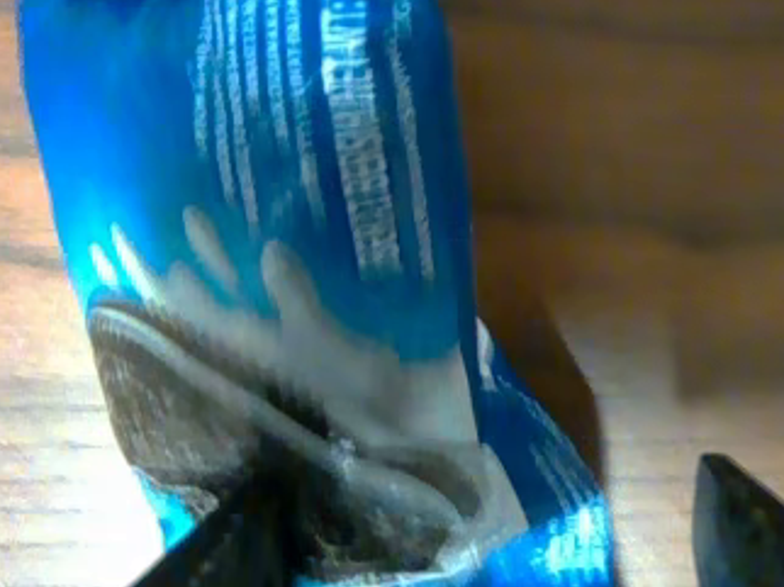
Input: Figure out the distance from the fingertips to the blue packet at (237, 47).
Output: 2.4 in
